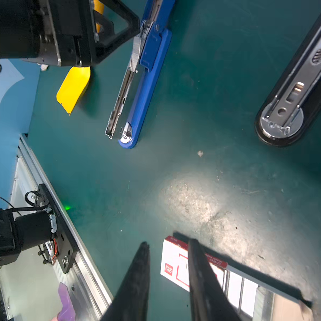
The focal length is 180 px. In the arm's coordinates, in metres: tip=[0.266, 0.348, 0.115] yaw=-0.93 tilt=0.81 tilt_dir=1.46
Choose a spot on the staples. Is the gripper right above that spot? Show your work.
Staples: pixel (237, 289)
Going straight down, the gripper lands at: (226, 206)
Error right in the picture ≈ 0.009 m
Error up in the picture ≈ -0.068 m
Picture right, in the arm's axes = (cos(yaw), sin(yaw)) = (cos(-0.93), sin(-0.93)) = (0.598, -0.802)
Picture up, in the arm's axes = (-sin(yaw), cos(yaw)) = (0.802, 0.598)
Move = error right · picture right + error up · picture up = 0.009 · (0.598, -0.802) + (-0.068) · (0.802, 0.598) = (-0.049, -0.048) m
Target = tip + move = (0.266, 0.348) + (-0.049, -0.048) = (0.217, 0.300) m
Distance to move = √((-0.049)² + (-0.048)²) = 0.069 m
Lined up (within 0.02 m)? 0.069 ≥ 0.02, so no
